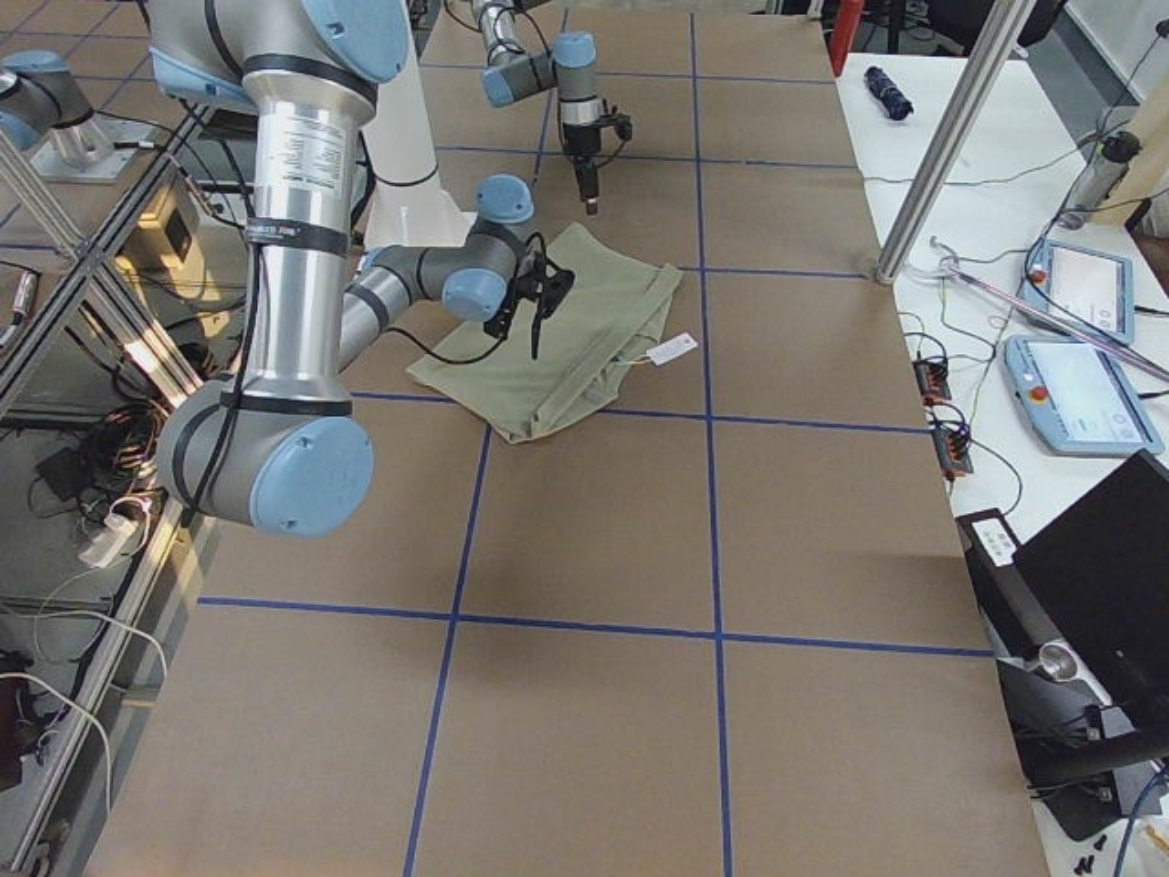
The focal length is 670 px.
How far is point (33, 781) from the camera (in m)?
1.529
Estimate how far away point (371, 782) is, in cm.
89.3
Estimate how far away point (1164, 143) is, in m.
1.537
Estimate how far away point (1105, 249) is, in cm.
164.8
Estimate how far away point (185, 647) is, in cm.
99.5
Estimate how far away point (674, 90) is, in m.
1.876
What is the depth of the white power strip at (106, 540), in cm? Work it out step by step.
Real size ≈ 16.5 cm
Edge pixels: (87, 563), (124, 518)
Size in the image = √((124 − 87)² + (563 − 518)²) = 58 px
Distance = focal length × real size / size in the image = 670 × 16.5 / 58 = 190.6 cm
